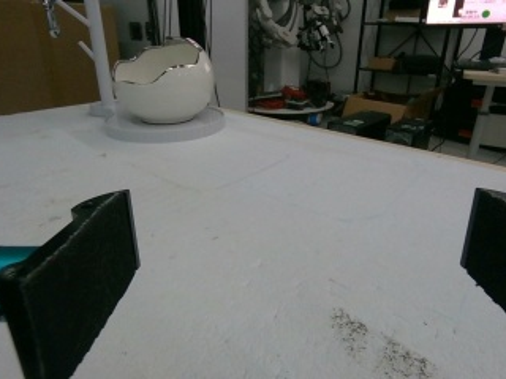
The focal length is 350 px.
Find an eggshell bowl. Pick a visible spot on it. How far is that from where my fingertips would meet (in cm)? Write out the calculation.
Where the fingertips would meet: at (289, 209), depth: about 11.2 cm
Eggshell bowl: at (163, 81), depth: about 40.8 cm
Ahead = object depth - fingertip depth = 40.8 - 11.2 = 29.6 cm
Right of the fingertips: about -12.6 cm
Down from the fingertips: about -13.5 cm
Total distance = sqrt(ahead^2 + right^2 + down^2) = sqrt(29.6^2 + (-12.6)^2 + (-13.5)^2) = 34.9 cm
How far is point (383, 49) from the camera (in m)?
2.822
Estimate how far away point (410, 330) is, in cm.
16.2
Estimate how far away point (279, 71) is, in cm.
250.6
